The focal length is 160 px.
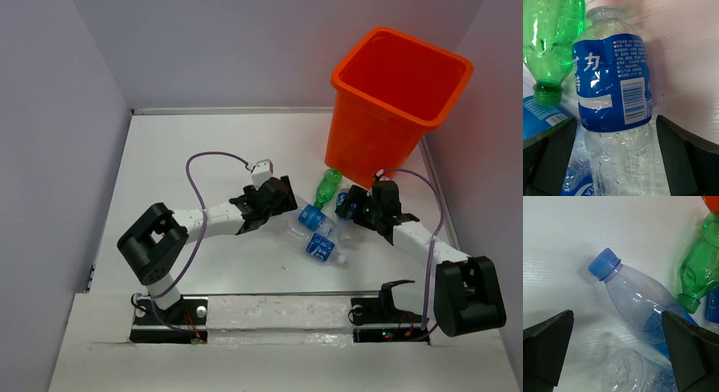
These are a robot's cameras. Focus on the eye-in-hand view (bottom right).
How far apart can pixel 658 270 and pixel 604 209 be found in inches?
4.23

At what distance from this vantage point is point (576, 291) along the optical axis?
0.186 m

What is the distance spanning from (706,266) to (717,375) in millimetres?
174

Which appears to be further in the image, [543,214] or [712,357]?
[543,214]

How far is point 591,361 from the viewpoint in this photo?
0.196m

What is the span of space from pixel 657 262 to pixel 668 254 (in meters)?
0.023

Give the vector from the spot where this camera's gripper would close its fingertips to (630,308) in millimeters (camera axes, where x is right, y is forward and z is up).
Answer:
(13, 15, 3)

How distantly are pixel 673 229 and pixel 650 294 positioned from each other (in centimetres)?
12.8

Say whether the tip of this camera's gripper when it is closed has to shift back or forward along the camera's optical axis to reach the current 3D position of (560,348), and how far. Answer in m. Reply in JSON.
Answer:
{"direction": "back", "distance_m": 0.028}

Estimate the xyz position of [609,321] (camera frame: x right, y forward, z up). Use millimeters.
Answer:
(-15, 203, -35)

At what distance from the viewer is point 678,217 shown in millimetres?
239

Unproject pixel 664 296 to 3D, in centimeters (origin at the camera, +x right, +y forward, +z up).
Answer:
(4.7, 17.1, -0.3)

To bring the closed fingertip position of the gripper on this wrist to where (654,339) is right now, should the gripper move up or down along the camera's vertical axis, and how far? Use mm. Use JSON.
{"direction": "down", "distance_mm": 32}

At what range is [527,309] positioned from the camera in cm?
16.7

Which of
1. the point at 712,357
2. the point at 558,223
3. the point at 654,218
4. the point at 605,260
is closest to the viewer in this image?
the point at 712,357

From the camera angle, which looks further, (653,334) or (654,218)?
(654,218)

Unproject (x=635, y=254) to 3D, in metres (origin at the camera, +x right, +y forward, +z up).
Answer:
(0.020, 0.214, 0.053)

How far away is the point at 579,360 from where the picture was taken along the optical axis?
0.626ft

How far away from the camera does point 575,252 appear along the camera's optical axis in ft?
0.601

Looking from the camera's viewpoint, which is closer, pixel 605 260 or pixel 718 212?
pixel 605 260

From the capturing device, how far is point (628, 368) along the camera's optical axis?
0.217 metres

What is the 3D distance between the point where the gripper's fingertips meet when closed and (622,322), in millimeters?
65

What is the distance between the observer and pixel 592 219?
0.190 meters

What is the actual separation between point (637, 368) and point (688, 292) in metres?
0.129

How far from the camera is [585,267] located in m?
0.189

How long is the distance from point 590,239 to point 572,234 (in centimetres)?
2.1

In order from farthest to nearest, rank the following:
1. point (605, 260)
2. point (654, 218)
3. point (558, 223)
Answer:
point (654, 218), point (558, 223), point (605, 260)
